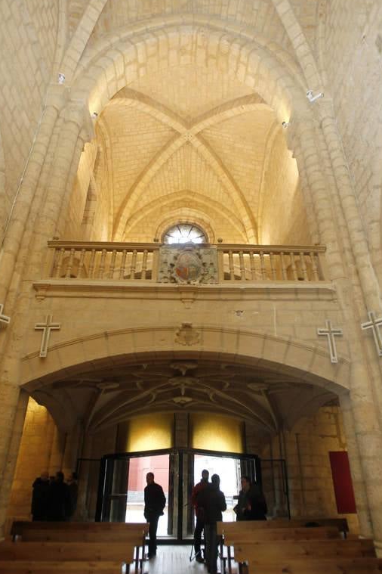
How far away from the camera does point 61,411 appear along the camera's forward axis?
8.86 metres

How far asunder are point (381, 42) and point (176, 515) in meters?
10.2

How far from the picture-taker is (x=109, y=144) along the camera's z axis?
13874mm

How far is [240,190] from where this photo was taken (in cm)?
1522

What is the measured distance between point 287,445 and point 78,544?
22.8ft

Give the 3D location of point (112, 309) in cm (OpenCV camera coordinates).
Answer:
(-126, 36, 620)

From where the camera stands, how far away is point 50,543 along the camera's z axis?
13.4 ft

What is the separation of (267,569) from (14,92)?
7844mm

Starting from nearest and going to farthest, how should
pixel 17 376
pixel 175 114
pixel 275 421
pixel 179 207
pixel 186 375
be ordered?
pixel 17 376 → pixel 186 375 → pixel 275 421 → pixel 175 114 → pixel 179 207

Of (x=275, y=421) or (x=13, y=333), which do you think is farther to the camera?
(x=275, y=421)

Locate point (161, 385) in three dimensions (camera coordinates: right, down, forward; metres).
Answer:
(-0.69, 2.26, 8.93)

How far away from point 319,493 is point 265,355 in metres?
5.82

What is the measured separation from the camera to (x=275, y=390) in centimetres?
890

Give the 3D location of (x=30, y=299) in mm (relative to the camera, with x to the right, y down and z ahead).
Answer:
(-2542, 192, 6180)

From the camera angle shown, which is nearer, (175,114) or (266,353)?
(266,353)

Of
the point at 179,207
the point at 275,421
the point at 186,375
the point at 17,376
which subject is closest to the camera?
the point at 17,376

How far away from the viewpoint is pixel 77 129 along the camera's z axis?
321 inches

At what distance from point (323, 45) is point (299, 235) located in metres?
4.34

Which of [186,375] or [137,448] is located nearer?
[186,375]

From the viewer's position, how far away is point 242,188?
15.2 m

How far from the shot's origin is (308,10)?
30.8 ft

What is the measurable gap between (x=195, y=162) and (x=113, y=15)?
6.36 metres

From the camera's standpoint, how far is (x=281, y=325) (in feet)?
20.1
